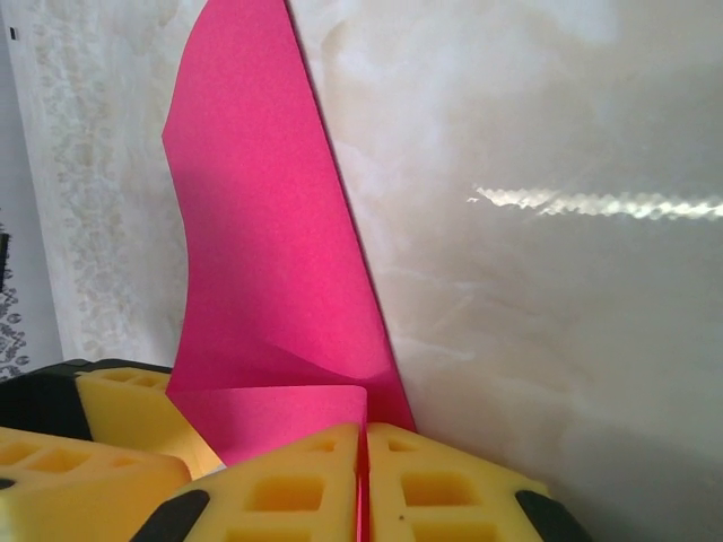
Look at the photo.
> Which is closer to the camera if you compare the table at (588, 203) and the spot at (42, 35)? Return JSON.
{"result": "table at (588, 203)"}
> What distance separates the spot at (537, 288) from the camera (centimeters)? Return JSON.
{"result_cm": 6.6}
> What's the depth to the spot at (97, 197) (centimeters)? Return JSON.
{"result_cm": 26.6}
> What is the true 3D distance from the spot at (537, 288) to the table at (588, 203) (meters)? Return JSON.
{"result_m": 0.014}
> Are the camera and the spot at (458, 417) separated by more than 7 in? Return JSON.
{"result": false}
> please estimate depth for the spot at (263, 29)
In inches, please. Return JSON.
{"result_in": 4.1}
